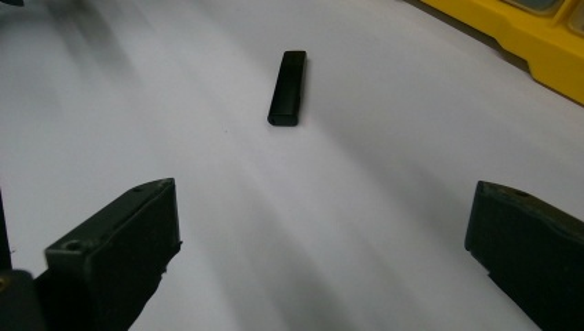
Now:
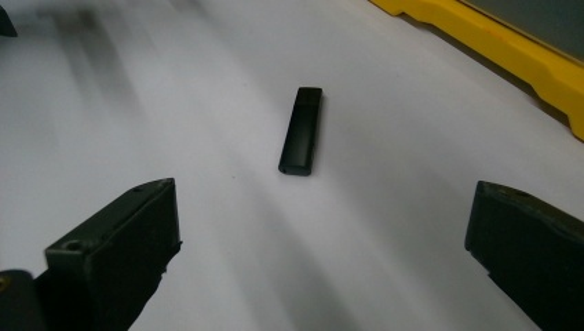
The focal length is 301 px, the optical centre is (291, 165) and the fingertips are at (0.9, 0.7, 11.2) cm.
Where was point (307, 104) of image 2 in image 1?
[293, 64]
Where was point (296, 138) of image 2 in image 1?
[283, 92]
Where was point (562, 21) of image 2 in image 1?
out of view
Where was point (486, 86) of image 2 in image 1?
[455, 42]
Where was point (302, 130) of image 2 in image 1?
[288, 84]
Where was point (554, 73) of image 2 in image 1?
[512, 22]
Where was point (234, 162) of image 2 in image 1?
[226, 118]
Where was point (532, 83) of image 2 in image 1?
[494, 35]
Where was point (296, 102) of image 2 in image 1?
[282, 64]
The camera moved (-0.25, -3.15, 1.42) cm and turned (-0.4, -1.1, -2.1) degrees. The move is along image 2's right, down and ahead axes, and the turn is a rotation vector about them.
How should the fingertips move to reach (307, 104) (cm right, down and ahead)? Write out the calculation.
Match in image 1: (293, 64)
Lens distortion: small
Corrected for the turn = (293, 64) rotated by (0.4, 1.1, 2.1) degrees = (303, 62)
Parallax in y = 62 - 104 = -42 px
Pixels from centre = 62 - 165 = -103 px
Depth = (focal length * move down - pixels from centre * move ahead) / parallax = (301 * (-3.15) - (-103) * 1.42) / (-42) = (-948.15 - (-146.26)) / (-42) = -801.89 / (-42) = 19.1 cm
Right of the camera = (x - centre x) * depth / focal length = (307 - 291) * 19.1 / 301 = 1.0 cm
Down from the camera = (y - centre y) * depth / focal length = (104 - 165) * 19.1 / 301 = -3.9 cm
From the fingertips = (right, down, depth) - fingertips = (1.0, -3.9, 19.1) - (0.9, 0.7, 11.2) = (0.1, -4.6, 7.9) cm
Would closing now pinch that exact spot? no
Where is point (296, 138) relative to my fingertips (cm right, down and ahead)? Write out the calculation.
Match in image 1: (283, 92)
Lens distortion: small
Corrected for the turn = (283, 92) rotated by (0.4, 1.1, 2.1) degrees = (291, 90)
Parallax in y = 90 - 138 = -48 px
Pixels from centre = 90 - 165 = -75 px
Depth = (focal length * move down - pixels from centre * move ahead) / parallax = (301 * (-3.15) - (-75) * 1.42) / (-48) = (-948.15 - (-106.5)) / (-48) = -841.65 / (-48) = 17.5 cm
Right of the camera = (x - centre x) * depth / focal length = (296 - 291) * 17.5 / 301 = 0.3 cm
Down from the camera = (y - centre y) * depth / focal length = (138 - 165) * 17.5 / 301 = -1.6 cm
From the fingertips = (right, down, depth) - fingertips = (0.3, -1.6, 17.5) - (0.9, 0.7, 11.2) = (-0.6, -2.3, 6.3) cm
Would closing now pinch that exact spot? no
